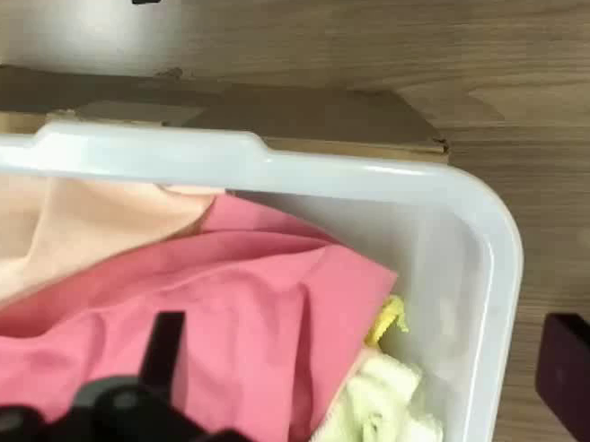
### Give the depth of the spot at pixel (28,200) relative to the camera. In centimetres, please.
The camera is 29.3 centimetres from the spot at pixel (28,200).

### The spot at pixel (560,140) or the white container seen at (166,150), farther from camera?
The spot at pixel (560,140) is more distant.

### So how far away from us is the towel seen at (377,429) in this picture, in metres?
Depth: 0.310 metres.

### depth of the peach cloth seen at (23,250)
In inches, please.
I'd say 11.0 inches.

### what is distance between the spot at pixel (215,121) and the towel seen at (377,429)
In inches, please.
About 6.5 inches, straight-line.

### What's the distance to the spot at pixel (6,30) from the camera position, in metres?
It's about 0.564 metres away.

